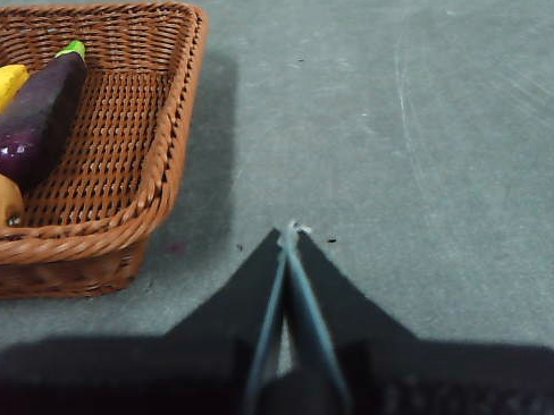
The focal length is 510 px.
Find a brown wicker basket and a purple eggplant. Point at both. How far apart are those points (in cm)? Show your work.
Brown wicker basket: at (77, 245), depth ~ 21.3 cm
Purple eggplant: at (23, 142), depth ~ 28.6 cm
Offset in the image plane ~ 7.4 cm
Depth offset = 28.6 - 21.3 = 7.3 cm
Distance = sqrt(offset in the image plane**2 + depth offset**2) = sqrt(7.4**2 + 7.3**2) = 10.4 cm
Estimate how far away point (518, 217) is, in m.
0.31
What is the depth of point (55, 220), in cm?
29.8
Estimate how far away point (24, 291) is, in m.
0.25
